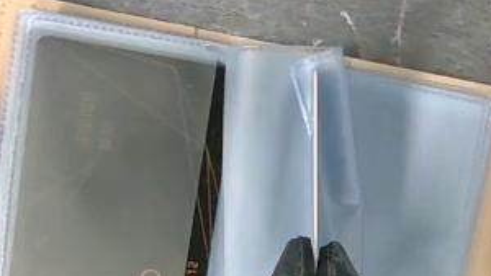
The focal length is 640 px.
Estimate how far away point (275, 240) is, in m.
0.18
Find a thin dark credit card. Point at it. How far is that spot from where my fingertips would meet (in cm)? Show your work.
Where the fingertips would meet: pixel (315, 257), depth ~ 14.9 cm
Thin dark credit card: pixel (121, 126), depth ~ 17.6 cm
Ahead = object depth - fingertip depth = 17.6 - 14.9 = 2.7 cm
Right of the fingertips ~ -5.4 cm
Down from the fingertips ~ -3.3 cm
Total distance = sqrt(ahead**2 + right**2 + down**2) = sqrt(2.7**2 + (-5.4)**2 + (-3.3)**2) = 6.9 cm
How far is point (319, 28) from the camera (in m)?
0.18
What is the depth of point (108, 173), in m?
0.18
